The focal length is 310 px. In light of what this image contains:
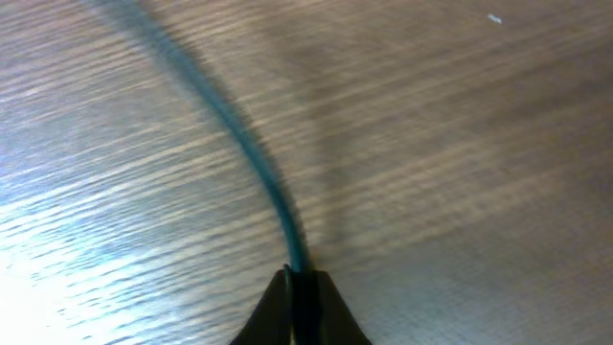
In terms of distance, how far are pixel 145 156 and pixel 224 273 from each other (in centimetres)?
4.7

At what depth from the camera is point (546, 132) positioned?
0.11 m

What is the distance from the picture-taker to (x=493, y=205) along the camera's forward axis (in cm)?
10.4

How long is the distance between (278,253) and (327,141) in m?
0.04

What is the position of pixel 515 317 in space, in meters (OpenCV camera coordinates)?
(0.069, 0.047, 0.100)

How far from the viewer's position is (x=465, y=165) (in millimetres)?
106

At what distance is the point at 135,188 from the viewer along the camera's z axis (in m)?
0.10

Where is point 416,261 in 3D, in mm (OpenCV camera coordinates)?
(37, 29, 101)

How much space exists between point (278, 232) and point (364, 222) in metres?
0.03

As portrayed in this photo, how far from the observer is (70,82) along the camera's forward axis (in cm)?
10.5

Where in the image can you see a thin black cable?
[246, 144]

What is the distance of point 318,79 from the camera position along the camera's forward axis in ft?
0.35

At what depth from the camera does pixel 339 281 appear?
3.93 inches

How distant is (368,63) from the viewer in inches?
4.31
